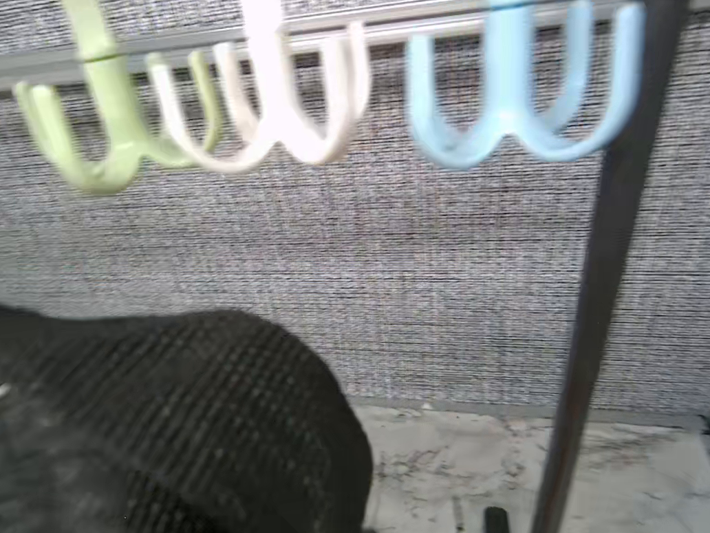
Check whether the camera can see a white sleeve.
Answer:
nope
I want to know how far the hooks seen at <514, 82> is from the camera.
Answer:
about 5.8 inches
